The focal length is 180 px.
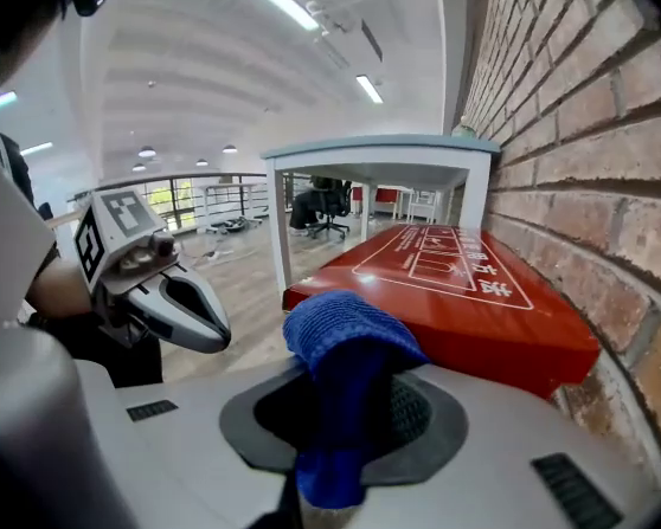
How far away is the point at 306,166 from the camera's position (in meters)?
0.58

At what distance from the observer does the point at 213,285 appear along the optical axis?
1.16m

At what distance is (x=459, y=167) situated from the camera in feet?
1.17

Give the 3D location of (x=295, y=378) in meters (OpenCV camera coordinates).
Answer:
(-0.016, 0.049, 0.069)

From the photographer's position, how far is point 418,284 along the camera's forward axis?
11.8cm

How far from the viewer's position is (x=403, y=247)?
0.19m

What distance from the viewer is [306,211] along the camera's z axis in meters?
2.36

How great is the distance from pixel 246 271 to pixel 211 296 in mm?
1312

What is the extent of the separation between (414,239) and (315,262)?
1.42 meters

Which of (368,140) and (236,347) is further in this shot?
(236,347)

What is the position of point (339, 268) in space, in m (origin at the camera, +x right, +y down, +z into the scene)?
(0.007, 0.003, 0.146)

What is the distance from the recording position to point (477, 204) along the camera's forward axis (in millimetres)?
361

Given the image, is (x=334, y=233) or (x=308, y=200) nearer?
(x=308, y=200)

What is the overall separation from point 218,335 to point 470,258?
0.26 meters

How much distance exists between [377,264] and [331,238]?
7.596ft

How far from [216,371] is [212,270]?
1.05 meters

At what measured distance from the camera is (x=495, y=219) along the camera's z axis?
0.32 meters

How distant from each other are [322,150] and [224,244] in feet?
6.69

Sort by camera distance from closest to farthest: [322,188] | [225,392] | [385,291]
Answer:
[225,392]
[385,291]
[322,188]

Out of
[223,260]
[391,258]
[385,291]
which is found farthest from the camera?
[223,260]

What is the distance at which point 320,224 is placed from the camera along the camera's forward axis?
8.370ft

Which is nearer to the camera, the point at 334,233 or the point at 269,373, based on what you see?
the point at 269,373

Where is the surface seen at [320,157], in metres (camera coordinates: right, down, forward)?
(-0.037, -0.352, 0.541)
